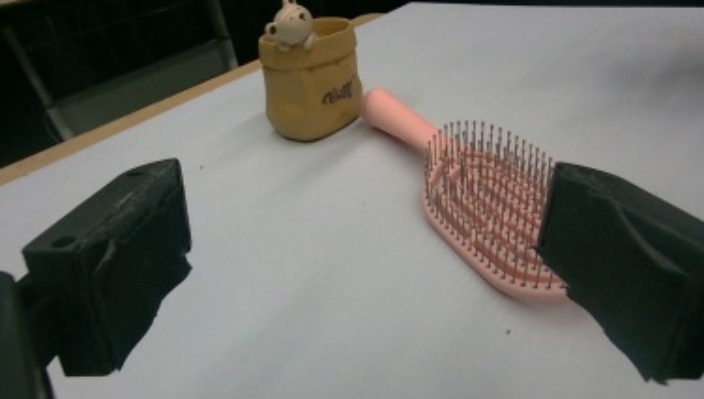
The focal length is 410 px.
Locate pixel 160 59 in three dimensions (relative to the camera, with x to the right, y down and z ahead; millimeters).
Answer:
(-816, -597, 1682)

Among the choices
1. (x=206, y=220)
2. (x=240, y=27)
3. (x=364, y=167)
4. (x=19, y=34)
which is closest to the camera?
(x=206, y=220)

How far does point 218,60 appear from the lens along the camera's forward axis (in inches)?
73.05

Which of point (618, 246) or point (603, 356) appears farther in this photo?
point (603, 356)

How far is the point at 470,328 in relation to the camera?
0.177 metres

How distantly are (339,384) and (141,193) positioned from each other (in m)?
0.119

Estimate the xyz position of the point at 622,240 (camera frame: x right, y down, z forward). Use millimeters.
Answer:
(48, 7, 73)

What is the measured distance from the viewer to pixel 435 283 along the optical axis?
199mm

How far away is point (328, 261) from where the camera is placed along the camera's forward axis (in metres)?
0.220

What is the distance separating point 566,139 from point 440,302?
173mm

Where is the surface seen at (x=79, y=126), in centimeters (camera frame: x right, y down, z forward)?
(-105.5, -28.3, 151.9)

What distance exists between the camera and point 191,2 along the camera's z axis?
1.696 meters

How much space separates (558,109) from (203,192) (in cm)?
28.1

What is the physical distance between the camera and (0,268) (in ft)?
0.805

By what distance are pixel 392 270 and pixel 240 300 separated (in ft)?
0.257

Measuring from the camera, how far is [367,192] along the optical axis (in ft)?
0.875

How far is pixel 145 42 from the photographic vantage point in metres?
1.621

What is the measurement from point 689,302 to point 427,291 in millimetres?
137

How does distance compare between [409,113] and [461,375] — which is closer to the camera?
[461,375]

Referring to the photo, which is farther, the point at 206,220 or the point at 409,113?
the point at 409,113

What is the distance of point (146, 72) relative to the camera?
1.652 metres

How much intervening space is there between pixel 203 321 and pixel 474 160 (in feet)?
0.596

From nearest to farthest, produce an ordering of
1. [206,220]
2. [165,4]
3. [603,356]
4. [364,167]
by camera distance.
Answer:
[603,356] → [206,220] → [364,167] → [165,4]
